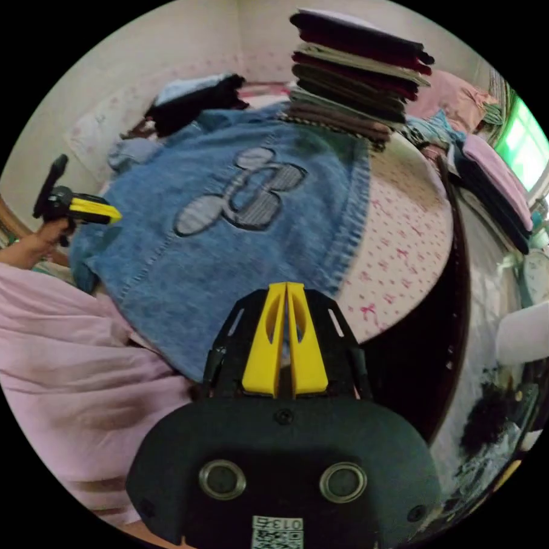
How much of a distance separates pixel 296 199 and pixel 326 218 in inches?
2.65

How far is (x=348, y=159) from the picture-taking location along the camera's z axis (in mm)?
348

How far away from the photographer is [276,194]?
1.014 ft

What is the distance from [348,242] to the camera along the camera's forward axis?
25.1 centimetres

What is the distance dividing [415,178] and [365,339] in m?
0.502

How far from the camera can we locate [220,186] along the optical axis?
329 mm

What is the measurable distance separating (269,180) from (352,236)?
20.3cm

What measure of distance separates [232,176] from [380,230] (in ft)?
1.071

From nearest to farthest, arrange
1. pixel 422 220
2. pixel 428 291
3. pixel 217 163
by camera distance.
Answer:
pixel 428 291 → pixel 422 220 → pixel 217 163

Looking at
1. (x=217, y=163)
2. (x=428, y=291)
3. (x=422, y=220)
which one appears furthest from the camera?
(x=217, y=163)

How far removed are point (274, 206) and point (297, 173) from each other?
0.374 feet

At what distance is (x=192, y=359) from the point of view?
7.46 inches

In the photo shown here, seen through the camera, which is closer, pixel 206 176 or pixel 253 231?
pixel 253 231

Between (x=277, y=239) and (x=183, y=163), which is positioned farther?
(x=183, y=163)

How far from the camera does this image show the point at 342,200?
0.288 meters

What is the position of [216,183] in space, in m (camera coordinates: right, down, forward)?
(-0.128, -0.201, 0.335)

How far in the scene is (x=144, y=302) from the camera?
22.0cm

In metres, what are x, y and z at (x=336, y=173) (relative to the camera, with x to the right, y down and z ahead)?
(0.129, -0.218, 0.316)

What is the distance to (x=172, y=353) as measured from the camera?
19.0cm

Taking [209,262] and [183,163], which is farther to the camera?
[183,163]

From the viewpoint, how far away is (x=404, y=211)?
29.8 centimetres

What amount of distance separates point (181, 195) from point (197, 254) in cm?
18.6

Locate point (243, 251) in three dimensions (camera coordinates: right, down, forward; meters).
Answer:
(-0.049, -0.036, 0.261)
